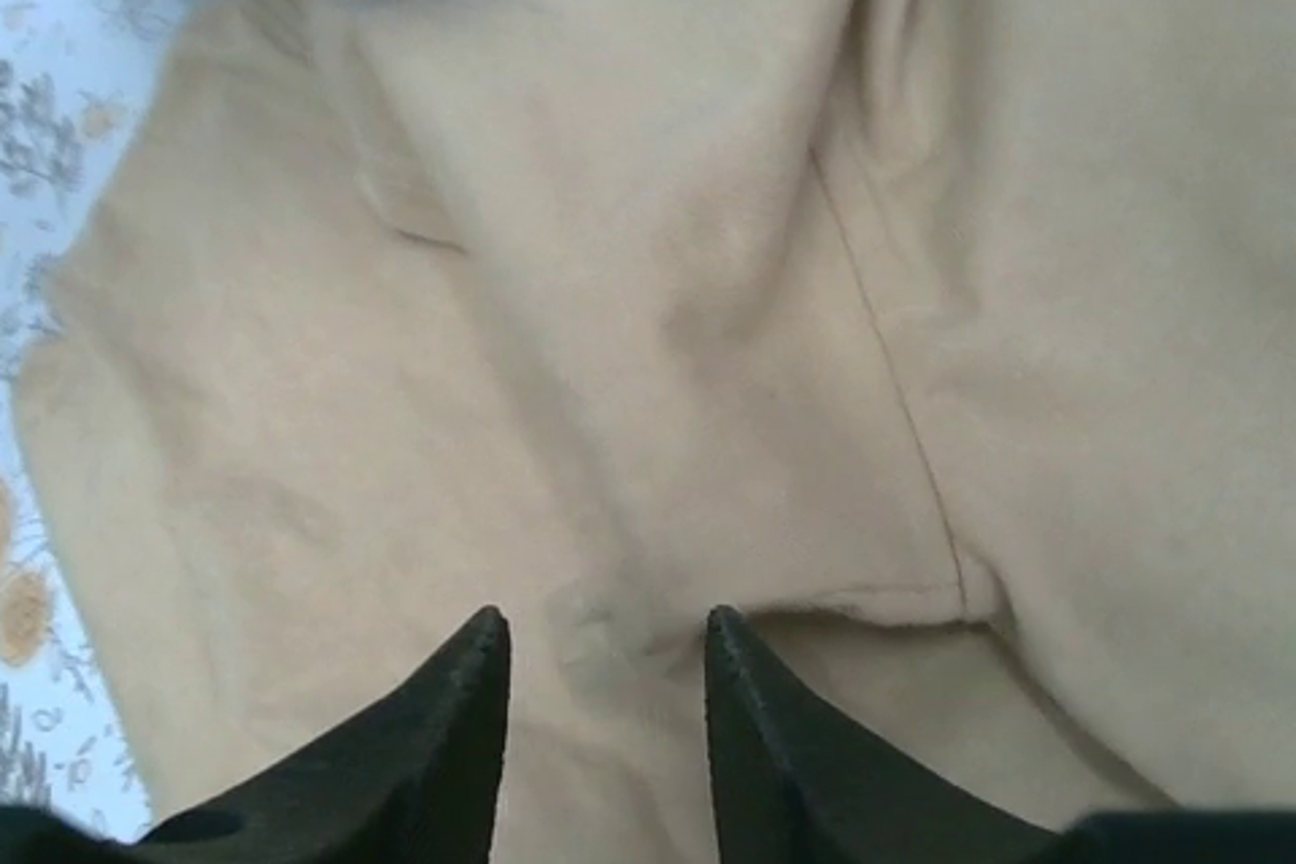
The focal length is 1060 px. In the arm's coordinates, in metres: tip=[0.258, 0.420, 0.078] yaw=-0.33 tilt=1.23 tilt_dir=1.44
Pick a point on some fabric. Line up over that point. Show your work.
Fabric: pixel (922, 247)
Going straight down, the gripper lands at: (675, 655)
Error right in the picture ≈ 0.038 m
Error up in the picture ≈ 0.077 m
Picture right, in the arm's axes = (cos(yaw), sin(yaw)) = (cos(-0.33), sin(-0.33)) = (0.946, -0.324)
Picture up, in the arm's axes = (-sin(yaw), cos(yaw)) = (0.324, 0.946)
Move = error right × picture right + error up × picture up = 0.038 × (0.946, -0.324) + 0.077 × (0.324, 0.946) = (0.061, 0.061) m
Target = tip + move = (0.258, 0.420) + (0.061, 0.061) = (0.319, 0.481) m
Distance to move = √(0.061² + 0.061²) = 0.086 m
Lined up already (within 0.02 m)? 0.086 ≥ 0.02, so no
